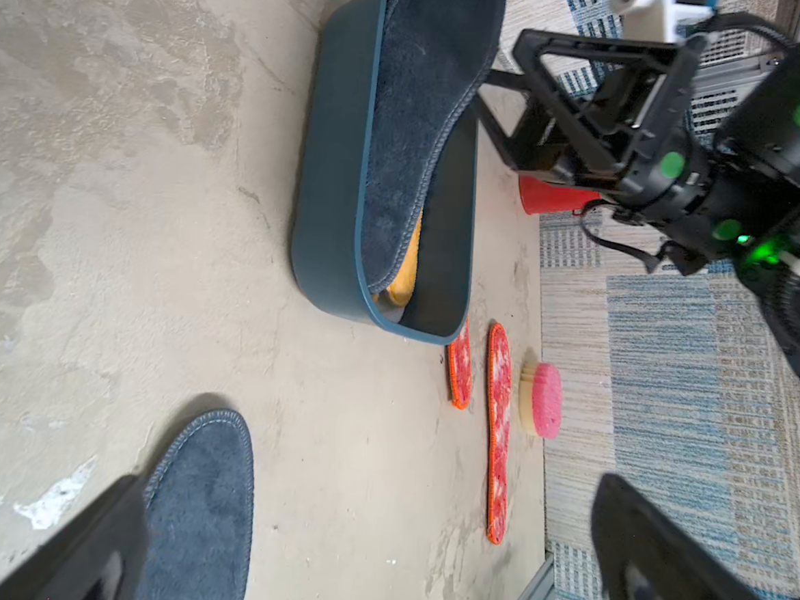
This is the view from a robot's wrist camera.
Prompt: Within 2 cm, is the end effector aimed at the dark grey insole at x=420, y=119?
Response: No.

